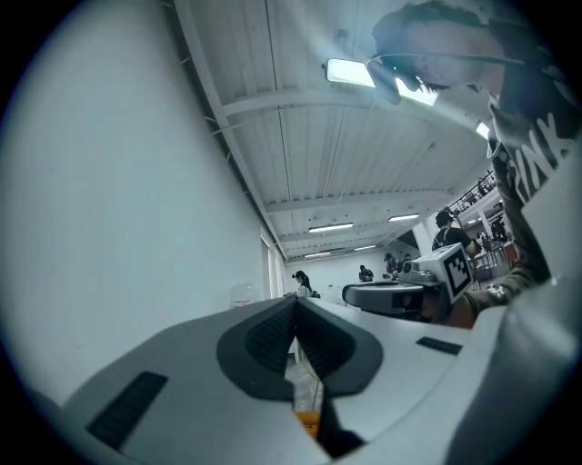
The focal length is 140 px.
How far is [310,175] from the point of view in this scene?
82.04 inches

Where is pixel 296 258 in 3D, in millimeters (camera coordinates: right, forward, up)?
(172, 5432, -1056)

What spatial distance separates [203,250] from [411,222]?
20.510ft

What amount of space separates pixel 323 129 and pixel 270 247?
3.255 m

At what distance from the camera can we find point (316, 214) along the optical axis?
10.576 feet

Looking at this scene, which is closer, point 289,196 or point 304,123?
point 304,123

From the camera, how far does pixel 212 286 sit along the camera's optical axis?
3.059ft

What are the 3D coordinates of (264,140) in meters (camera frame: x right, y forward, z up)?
(-0.334, 1.418, 1.083)

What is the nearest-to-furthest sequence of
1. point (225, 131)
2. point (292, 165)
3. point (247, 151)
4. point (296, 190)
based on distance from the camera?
point (225, 131)
point (247, 151)
point (292, 165)
point (296, 190)

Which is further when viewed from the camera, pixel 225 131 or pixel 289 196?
pixel 289 196

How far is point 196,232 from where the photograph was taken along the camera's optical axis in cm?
85.6

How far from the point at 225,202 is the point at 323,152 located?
1.404 meters

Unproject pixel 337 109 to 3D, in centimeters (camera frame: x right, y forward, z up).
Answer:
(48.5, 113.9, 132.3)

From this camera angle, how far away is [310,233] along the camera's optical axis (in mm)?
4148

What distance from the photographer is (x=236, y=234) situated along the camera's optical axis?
1.572 metres

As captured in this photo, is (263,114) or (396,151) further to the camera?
(396,151)

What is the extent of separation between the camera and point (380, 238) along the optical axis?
5063 millimetres

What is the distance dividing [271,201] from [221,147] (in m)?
1.373

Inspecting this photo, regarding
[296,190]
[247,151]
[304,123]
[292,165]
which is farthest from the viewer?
[296,190]

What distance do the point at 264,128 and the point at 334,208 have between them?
2.254m

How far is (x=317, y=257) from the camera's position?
5.399 m

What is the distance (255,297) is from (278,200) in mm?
1842

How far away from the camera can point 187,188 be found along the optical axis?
0.780 metres
